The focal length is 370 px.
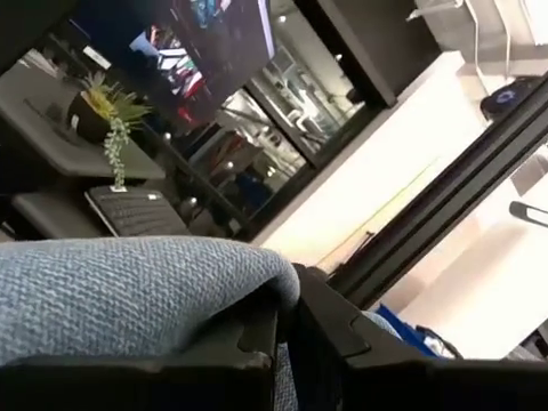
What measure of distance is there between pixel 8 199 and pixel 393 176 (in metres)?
2.863

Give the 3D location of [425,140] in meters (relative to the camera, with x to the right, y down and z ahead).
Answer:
(1.186, -0.509, 3.012)

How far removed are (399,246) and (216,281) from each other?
0.270 m

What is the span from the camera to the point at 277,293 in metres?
0.082

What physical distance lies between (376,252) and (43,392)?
0.996 feet

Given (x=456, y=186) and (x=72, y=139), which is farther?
(x=72, y=139)

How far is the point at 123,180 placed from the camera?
2.278ft

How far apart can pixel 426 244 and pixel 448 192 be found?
4.8cm

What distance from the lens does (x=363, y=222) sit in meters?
3.017

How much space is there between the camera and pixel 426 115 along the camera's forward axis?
3.019 m

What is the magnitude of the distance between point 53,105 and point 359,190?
8.650ft

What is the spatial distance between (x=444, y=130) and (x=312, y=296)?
3281mm

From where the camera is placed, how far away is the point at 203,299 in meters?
0.072

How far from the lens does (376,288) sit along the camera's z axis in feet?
1.043

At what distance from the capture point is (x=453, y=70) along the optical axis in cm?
305.1

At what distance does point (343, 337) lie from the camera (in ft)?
0.215

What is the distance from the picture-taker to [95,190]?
1.992 feet

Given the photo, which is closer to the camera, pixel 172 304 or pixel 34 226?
pixel 172 304

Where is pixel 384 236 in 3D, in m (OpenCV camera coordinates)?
(0.093, 0.027, 0.321)

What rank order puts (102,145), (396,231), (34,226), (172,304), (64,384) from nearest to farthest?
(64,384), (172,304), (396,231), (34,226), (102,145)

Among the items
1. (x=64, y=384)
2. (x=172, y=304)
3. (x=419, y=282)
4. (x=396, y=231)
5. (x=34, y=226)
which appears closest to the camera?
(x=64, y=384)

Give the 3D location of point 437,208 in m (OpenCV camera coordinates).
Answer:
(0.137, 0.003, 0.321)

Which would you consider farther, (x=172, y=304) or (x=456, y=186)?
(x=456, y=186)
